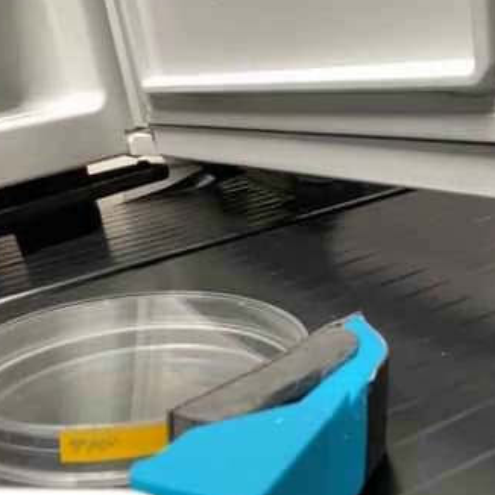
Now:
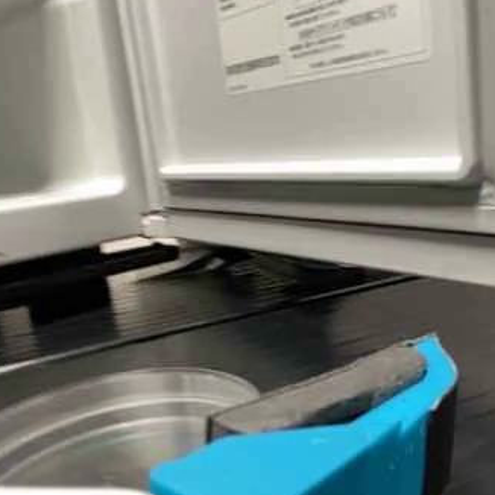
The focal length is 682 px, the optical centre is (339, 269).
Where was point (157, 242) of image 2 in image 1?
[144, 160]
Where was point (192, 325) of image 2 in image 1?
[187, 248]
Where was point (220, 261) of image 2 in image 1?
[212, 178]
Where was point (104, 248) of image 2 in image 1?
[90, 169]
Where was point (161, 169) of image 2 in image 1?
[143, 82]
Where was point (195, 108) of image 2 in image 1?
[174, 13]
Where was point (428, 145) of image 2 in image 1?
[437, 46]
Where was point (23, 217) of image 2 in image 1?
[1, 140]
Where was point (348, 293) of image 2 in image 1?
[350, 207]
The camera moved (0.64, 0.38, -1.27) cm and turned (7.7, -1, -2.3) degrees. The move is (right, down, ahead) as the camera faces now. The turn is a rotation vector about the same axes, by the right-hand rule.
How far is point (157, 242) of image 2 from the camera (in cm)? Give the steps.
Match in image 1: (144, 160)
Lens distortion: small
With the camera's turn undone = (144, 160) rotated by (-7.7, 1, 2.3) degrees = (162, 246)
Parallax in x = 162 - 157 = 5 px, too small to triangulate
Depth by eye ≈ 48.7 cm
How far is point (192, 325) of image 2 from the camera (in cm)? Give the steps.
Match in image 1: (187, 248)
Lens distortion: small
With the camera's turn undone = (187, 248) rotated by (-7.7, 1, 2.3) degrees = (198, 334)
Parallax in y = 334 - 325 = 9 px, too small to triangulate
Depth by eye ≈ 37.9 cm
